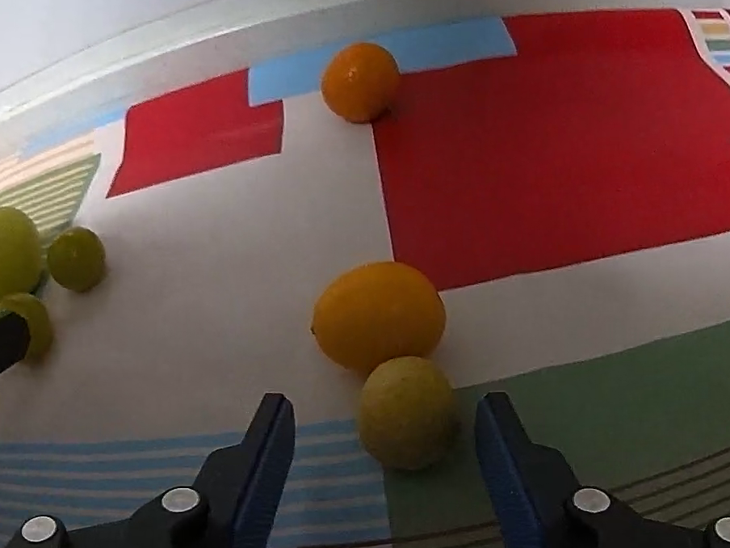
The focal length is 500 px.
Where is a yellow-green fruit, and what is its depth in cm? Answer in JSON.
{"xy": [406, 398], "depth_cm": 11.8}
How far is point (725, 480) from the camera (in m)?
0.11
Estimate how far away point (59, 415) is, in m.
0.16
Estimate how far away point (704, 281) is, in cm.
15.2
